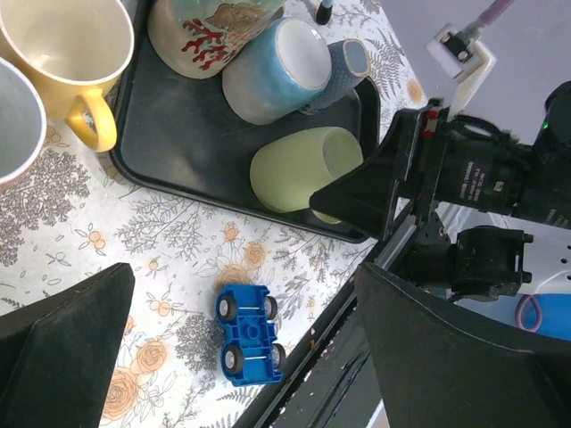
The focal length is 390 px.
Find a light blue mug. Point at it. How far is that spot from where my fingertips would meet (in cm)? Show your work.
Where the fingertips would meet: at (246, 266), depth ≈ 14.9 cm
Light blue mug: at (277, 76), depth ≈ 36.3 cm
Ahead = object depth - fingertip depth = 36.3 - 14.9 = 21.4 cm
Right of the fingertips ≈ 2.6 cm
Down from the fingertips ≈ -15.3 cm
Distance = √(ahead² + right² + down²) = √(21.4² + 2.6² + (-15.3)²) = 26.4 cm
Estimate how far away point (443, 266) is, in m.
0.511
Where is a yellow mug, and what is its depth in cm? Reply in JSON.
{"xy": [64, 37], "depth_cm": 30.5}
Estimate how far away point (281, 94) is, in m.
0.378
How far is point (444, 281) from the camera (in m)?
0.513
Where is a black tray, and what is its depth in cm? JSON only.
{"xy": [187, 144], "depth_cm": 39.0}
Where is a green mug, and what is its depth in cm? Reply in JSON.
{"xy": [309, 158], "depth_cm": 36.5}
